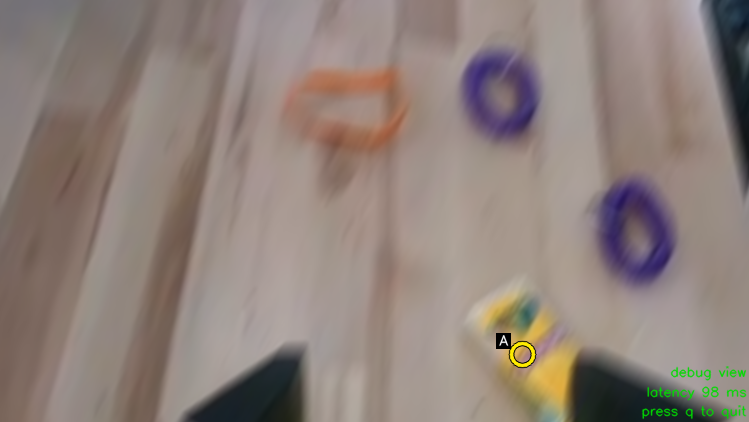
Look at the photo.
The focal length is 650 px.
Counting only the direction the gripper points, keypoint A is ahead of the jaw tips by 17.3 cm.
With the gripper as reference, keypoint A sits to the right.
